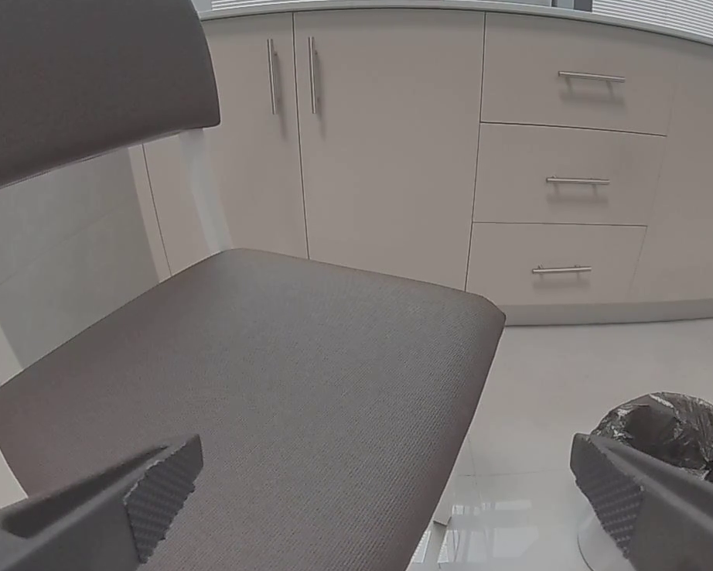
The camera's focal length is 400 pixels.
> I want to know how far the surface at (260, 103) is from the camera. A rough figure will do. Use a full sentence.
From where the picture was taken, the surface at (260, 103) is about 76 centimeters away.
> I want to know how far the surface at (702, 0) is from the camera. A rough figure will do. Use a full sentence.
From where the picture was taken, the surface at (702, 0) is about 86 centimeters away.
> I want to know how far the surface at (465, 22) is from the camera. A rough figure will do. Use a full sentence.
From where the picture was taken, the surface at (465, 22) is about 65 centimeters away.
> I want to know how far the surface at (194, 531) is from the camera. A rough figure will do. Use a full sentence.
From where the picture was taken, the surface at (194, 531) is about 20 centimeters away.
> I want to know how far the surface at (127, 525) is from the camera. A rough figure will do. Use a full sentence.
From where the picture was taken, the surface at (127, 525) is about 7 centimeters away.
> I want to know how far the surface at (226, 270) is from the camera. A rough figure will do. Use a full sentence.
From where the picture was taken, the surface at (226, 270) is about 47 centimeters away.
